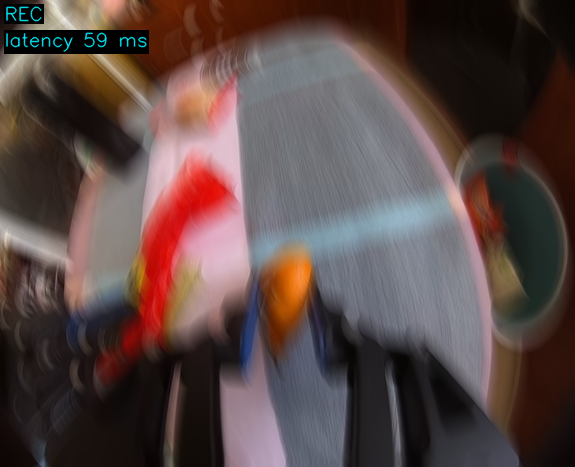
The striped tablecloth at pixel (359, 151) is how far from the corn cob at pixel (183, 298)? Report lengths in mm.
187 millimeters
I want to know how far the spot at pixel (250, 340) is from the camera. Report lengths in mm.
79 millimeters
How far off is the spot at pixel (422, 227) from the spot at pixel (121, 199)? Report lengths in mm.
352 millimeters
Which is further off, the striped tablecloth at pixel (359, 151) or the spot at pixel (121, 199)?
the spot at pixel (121, 199)
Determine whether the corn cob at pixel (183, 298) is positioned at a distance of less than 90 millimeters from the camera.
no
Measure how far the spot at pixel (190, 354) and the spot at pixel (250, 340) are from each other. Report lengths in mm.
25 millimeters
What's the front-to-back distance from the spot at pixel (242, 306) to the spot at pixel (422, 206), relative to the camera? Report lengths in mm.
40 millimeters
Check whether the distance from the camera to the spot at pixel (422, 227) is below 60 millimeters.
no
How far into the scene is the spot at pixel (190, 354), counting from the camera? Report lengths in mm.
62 millimeters
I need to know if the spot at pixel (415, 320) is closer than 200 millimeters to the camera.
yes
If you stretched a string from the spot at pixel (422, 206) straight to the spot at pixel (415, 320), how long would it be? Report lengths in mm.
79 millimeters
